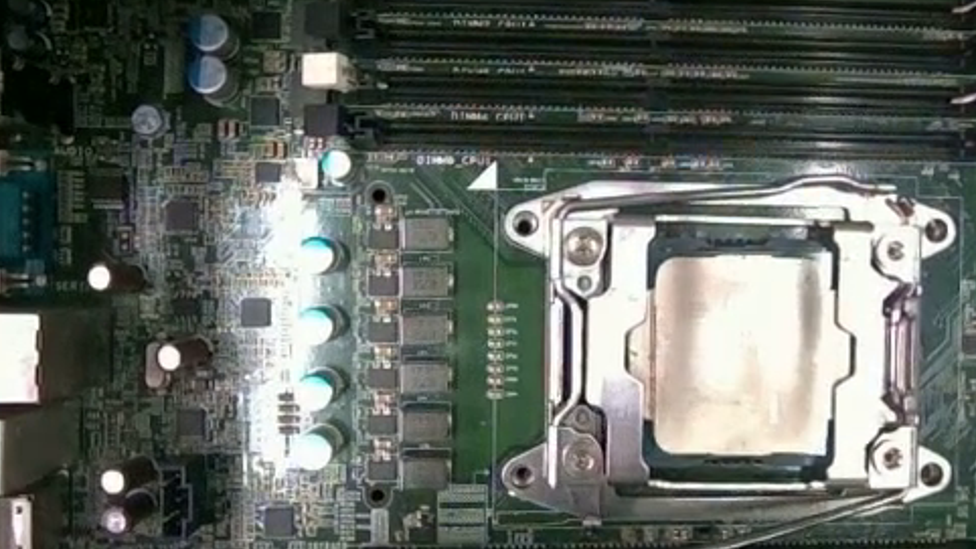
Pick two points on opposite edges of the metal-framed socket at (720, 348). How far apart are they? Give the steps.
Physical span ≈ 8.3 cm
Endpoints: (549, 348), (918, 348)
Span in pixels = 918 − 549 = 369 px
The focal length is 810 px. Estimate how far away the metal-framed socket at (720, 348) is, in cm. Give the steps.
Distance = focal length × physical span ÷ span in pixels = 810 × 8.3 ÷ 369 = 18.2 cm
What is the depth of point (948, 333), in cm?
18.7
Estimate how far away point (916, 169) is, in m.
0.186
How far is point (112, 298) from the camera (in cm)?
17.7
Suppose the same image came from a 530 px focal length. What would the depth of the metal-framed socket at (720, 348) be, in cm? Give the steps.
Distance = focal length × physical span ÷ span in pixels = 530 × 8.3 ÷ 369 = 11.9 cm
